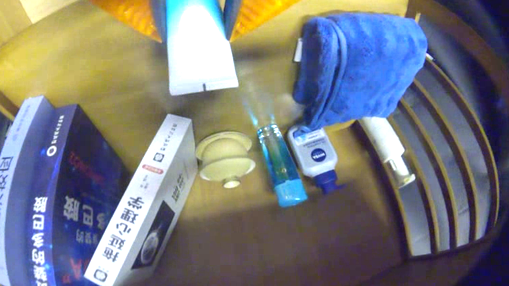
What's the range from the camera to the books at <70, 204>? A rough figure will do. I'd say 15 centimetres.
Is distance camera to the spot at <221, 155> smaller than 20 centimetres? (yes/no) no
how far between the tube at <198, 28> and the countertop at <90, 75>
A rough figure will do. Around 14 centimetres.
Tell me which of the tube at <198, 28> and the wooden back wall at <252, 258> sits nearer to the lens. the tube
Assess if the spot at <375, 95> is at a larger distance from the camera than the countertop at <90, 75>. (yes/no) yes
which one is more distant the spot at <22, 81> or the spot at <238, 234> The spot at <238, 234> is further.
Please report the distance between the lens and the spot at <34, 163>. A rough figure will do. Somewhere near 13 centimetres.
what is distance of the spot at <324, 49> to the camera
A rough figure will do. It's roughly 17 centimetres from the lens.
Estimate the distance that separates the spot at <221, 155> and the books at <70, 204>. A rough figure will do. That's roughly 19 centimetres.
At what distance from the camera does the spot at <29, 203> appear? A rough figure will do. About 11 centimetres.
